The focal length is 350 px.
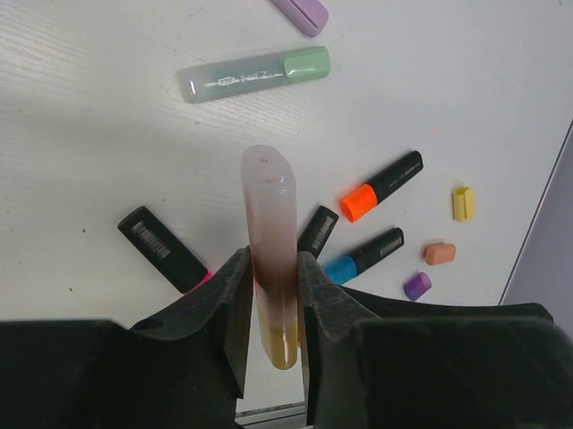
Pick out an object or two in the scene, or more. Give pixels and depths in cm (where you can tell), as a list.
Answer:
- pastel pink-orange pen [269,214]: 12.1 cm
- mint cap [307,63]: 26.8 cm
- purple pen [300,13]

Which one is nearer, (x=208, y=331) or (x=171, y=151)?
(x=208, y=331)

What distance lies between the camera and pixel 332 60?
29.4cm

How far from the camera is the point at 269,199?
0.118 m

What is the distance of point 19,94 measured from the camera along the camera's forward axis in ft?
0.663

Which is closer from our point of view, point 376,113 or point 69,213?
point 69,213

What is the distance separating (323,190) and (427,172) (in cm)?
13.9

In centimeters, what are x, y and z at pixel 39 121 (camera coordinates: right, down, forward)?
(-15.1, -5.9, 21.0)

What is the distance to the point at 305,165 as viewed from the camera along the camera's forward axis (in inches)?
12.25

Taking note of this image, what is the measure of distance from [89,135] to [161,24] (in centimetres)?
8.6

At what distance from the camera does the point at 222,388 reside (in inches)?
3.42

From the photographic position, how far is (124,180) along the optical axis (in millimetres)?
243

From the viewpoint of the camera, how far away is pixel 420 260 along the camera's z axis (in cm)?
42.8

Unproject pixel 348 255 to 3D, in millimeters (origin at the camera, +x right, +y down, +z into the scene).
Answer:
(61, 37, 359)

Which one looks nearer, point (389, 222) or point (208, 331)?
point (208, 331)

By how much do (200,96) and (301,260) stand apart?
166 millimetres

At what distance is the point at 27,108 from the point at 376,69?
0.270m

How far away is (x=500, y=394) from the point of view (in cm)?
3.0
